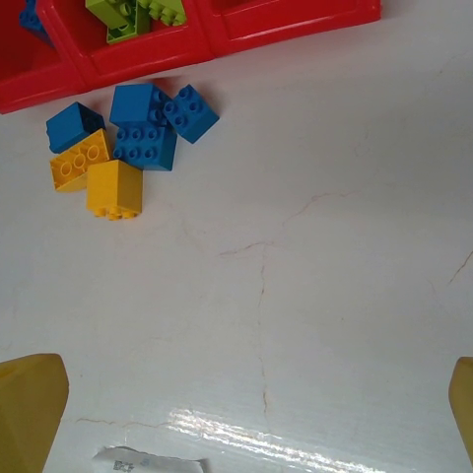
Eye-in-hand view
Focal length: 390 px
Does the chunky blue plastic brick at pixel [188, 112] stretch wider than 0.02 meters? Yep
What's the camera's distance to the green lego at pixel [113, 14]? About 0.319 meters
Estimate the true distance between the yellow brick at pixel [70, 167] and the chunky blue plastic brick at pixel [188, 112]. About 0.122 meters
